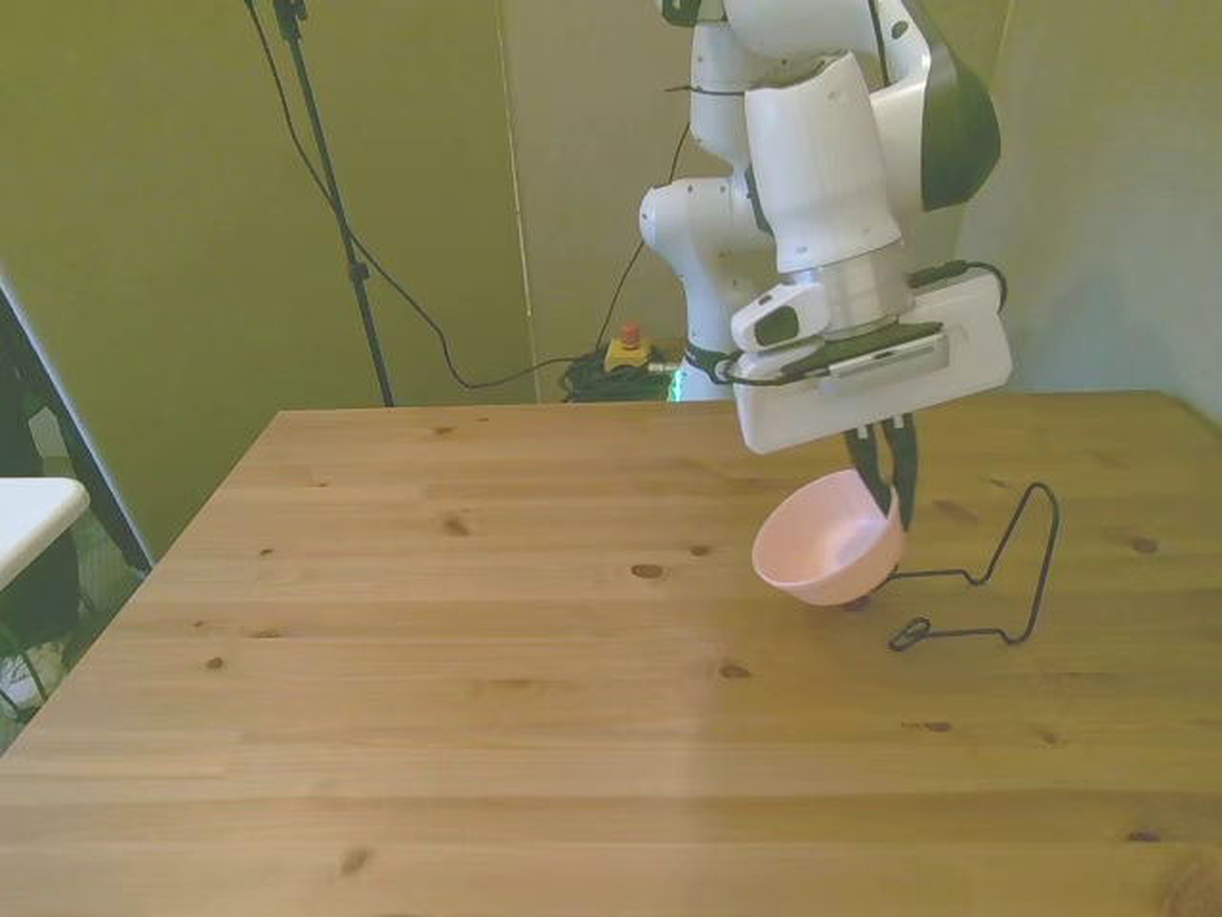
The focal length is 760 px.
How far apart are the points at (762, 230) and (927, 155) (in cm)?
12.3
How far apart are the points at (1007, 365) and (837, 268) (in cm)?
14.9
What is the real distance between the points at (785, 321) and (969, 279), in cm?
13.7
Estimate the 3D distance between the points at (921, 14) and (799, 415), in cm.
33.1
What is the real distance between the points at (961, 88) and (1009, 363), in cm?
19.4
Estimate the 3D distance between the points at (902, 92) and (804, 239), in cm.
14.8
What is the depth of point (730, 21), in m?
0.693
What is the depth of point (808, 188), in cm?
48.8
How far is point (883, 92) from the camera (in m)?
0.557
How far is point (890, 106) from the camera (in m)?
0.544
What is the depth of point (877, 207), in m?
0.497
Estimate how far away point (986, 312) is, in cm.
52.7
